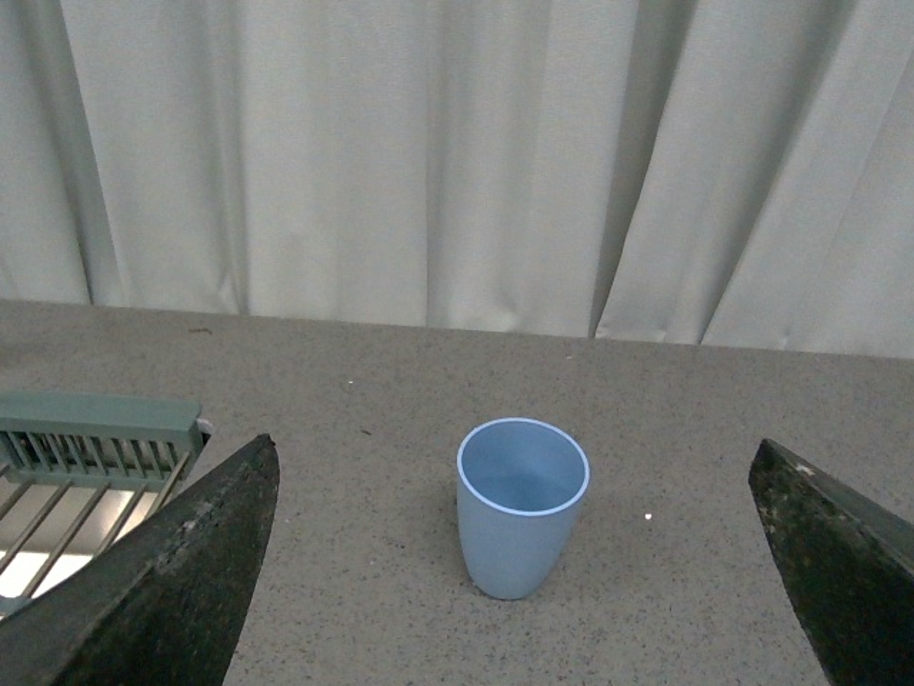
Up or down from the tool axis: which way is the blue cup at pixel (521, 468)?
down
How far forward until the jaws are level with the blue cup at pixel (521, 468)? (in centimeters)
22.2
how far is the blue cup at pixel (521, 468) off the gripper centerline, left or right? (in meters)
0.036 to the right
